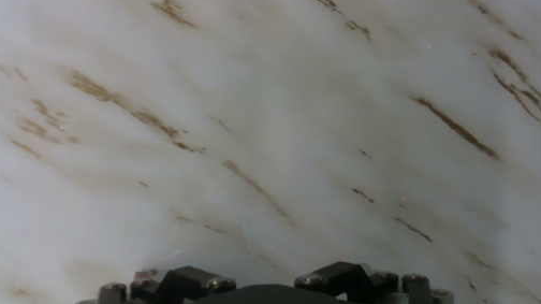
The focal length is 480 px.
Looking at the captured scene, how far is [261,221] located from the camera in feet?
1.400

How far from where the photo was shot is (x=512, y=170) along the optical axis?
42.7cm

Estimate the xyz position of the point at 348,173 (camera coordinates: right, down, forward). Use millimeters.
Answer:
(68, 19, 426)

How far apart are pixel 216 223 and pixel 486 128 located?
252mm

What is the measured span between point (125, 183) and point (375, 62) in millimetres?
242

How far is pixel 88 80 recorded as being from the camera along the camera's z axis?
421 millimetres

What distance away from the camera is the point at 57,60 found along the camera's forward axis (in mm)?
419

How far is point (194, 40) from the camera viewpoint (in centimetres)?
42.1

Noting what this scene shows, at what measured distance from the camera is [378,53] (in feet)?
1.387

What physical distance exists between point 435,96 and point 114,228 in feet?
0.994

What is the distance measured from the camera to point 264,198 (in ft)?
1.397

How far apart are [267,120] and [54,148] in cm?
18.6

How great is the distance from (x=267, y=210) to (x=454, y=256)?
168 mm

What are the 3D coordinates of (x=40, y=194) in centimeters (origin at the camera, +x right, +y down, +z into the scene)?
(-19.9, 3.7, 42.4)

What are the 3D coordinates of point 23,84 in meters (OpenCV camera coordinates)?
(-0.213, -0.058, 0.420)

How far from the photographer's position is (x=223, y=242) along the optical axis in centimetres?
42.7

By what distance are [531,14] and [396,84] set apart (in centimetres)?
13.4

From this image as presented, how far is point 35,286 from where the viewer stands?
42.6 centimetres
